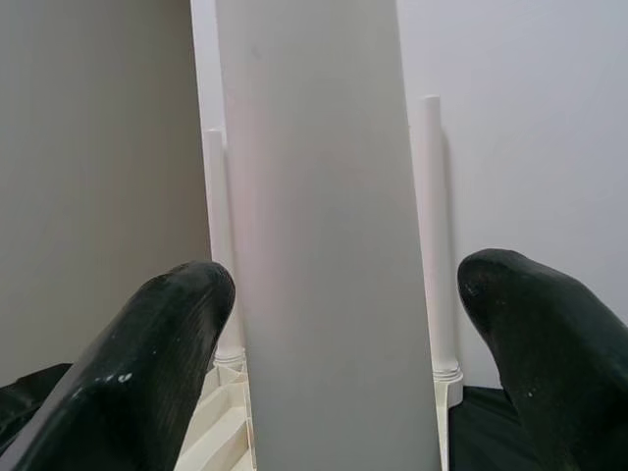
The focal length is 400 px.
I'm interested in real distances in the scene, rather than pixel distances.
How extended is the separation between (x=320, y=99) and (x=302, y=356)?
0.186 feet

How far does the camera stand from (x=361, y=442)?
87 mm

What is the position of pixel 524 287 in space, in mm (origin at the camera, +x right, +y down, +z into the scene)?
(40, 11, 75)

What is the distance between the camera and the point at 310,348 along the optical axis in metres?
0.087

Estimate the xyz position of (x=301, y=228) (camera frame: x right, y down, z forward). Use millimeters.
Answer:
(-3, 0, 87)

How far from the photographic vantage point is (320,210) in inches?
3.41

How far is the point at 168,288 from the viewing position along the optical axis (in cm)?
7.6

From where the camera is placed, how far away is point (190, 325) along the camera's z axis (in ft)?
0.243

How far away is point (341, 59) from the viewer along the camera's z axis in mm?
88

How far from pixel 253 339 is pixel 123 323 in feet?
0.101

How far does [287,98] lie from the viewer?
0.087 meters

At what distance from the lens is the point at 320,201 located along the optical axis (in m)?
0.086

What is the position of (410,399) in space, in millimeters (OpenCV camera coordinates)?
(22, 38, 89)

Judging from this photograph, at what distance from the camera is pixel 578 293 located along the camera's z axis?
6.8cm

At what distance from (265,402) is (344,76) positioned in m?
0.075
